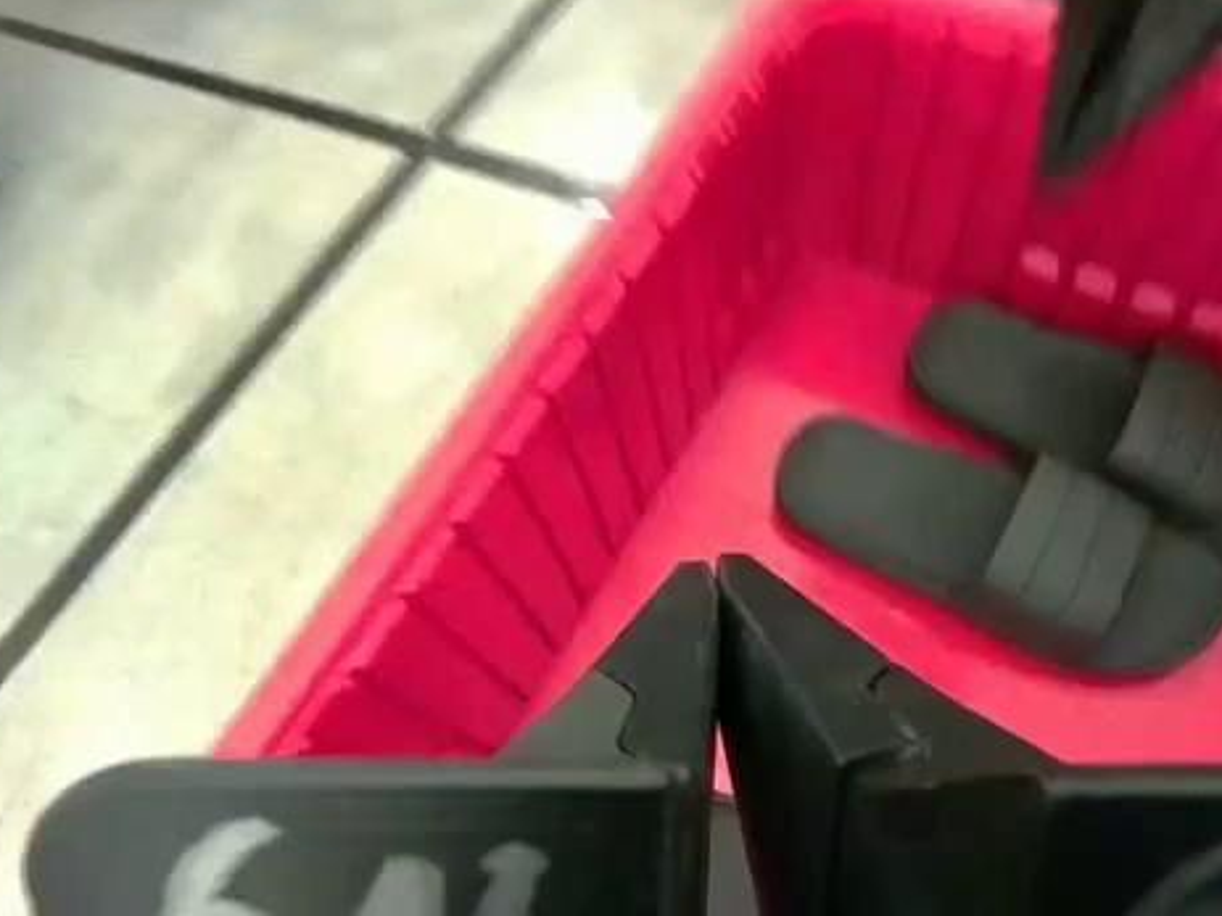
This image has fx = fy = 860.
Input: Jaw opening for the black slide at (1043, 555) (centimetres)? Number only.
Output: 9.1
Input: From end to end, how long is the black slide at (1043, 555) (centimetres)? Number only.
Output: 23.4
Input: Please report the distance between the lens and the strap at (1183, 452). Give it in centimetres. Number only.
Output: 44.1
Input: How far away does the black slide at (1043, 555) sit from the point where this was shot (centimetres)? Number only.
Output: 42.6
